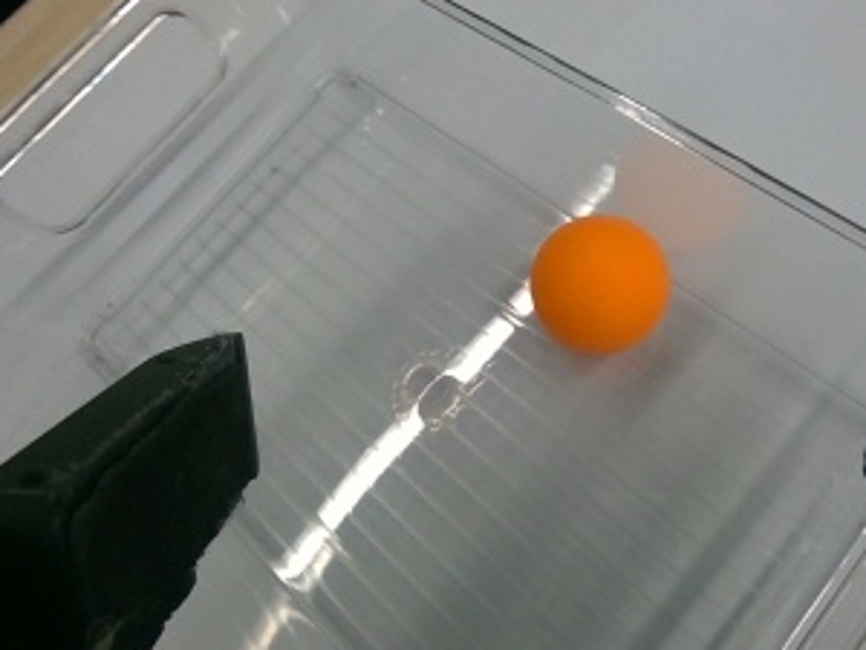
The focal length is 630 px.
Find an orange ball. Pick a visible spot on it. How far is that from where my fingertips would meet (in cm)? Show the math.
Where the fingertips would meet: pixel (558, 356), depth ≈ 11.4 cm
Orange ball: pixel (601, 275), depth ≈ 17.3 cm
Forward = object depth − fingertip depth = 17.3 − 11.4 = 5.9 cm
Right of the fingertips ≈ 1.7 cm
Down from the fingertips ≈ -1.8 cm
Distance = √(forward² + right² + down²) = √(5.9² + 1.7² + (-1.8)²) = 6.4 cm
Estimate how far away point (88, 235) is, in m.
0.264
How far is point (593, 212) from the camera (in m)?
0.222
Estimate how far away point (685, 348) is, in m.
0.199
